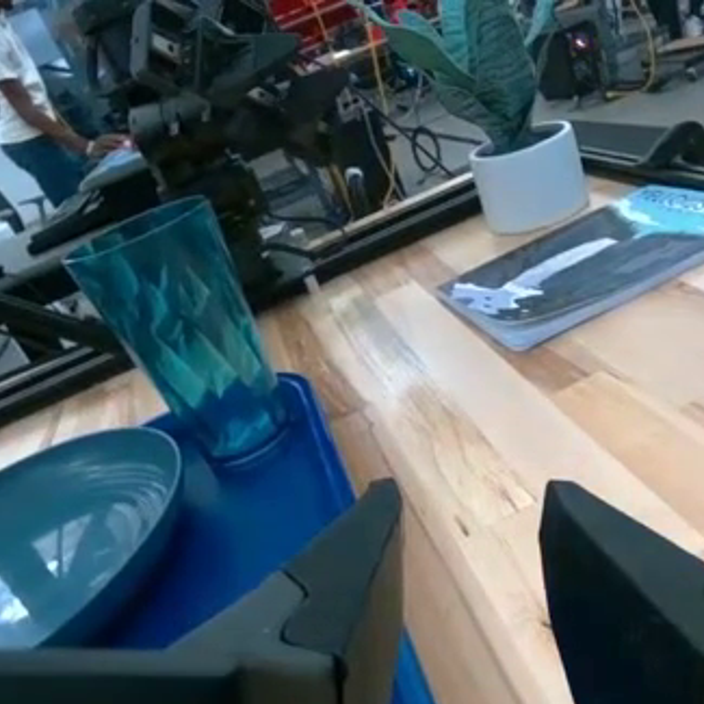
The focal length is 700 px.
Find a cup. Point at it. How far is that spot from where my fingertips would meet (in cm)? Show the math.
Where the fingertips would meet: pixel (470, 513), depth ≈ 10.9 cm
Cup: pixel (150, 269), depth ≈ 37.4 cm
Forward = object depth - fingertip depth = 37.4 - 10.9 = 26.5 cm
Right of the fingertips ≈ -14.6 cm
Down from the fingertips ≈ -8.5 cm
Total distance = √(forward² + right² + down²) = √(26.5² + (-14.6)² + (-8.5)²) = 31.4 cm
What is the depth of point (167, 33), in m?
0.494
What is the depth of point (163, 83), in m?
0.489
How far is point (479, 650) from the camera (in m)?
0.270
